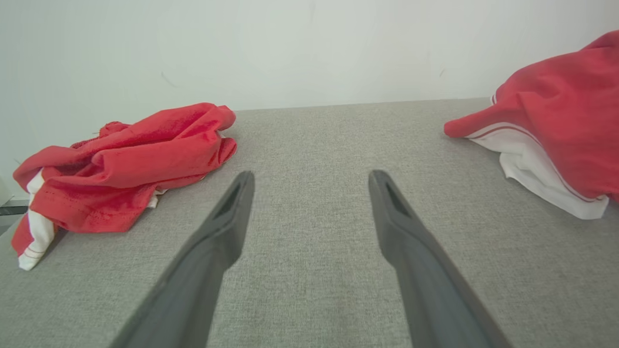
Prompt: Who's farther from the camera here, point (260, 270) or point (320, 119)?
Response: Point (320, 119).

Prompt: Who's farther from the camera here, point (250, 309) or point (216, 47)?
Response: Point (216, 47).

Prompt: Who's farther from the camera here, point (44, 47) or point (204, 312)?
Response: Point (44, 47).

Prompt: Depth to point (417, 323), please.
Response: 6.9 centimeters.

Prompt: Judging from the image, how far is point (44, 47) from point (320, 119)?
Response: 61.9 centimeters.

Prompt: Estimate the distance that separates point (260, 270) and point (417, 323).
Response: 16.1 centimeters.

